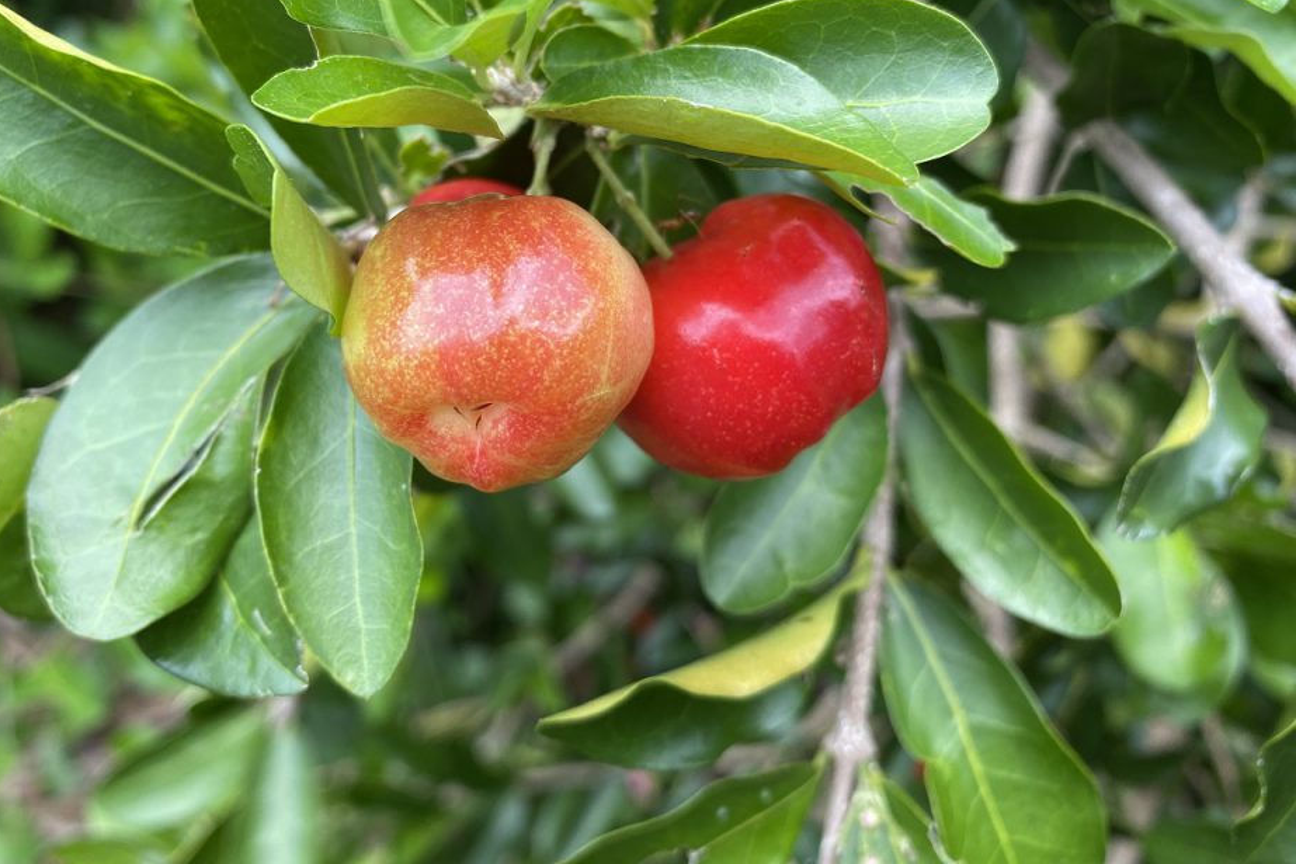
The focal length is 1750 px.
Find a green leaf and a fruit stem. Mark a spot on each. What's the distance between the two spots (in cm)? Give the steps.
Green leaf: at (803, 87), depth ≈ 12.1 cm
Fruit stem: at (628, 201), depth ≈ 13.9 cm
Difference across the image ≈ 1.3 cm
Depth difference = 13.9 - 12.1 = 1.8 cm
Distance = √(difference across the image² + depth difference²) = √(1.3² + 1.8²) = 2.2 cm
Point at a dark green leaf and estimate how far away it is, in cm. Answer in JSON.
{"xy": [157, 450], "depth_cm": 14.2}
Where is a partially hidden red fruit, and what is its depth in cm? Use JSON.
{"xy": [496, 335], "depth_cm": 12.1}
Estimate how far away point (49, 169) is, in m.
0.140
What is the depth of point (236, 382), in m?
0.146
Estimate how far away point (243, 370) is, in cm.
14.6
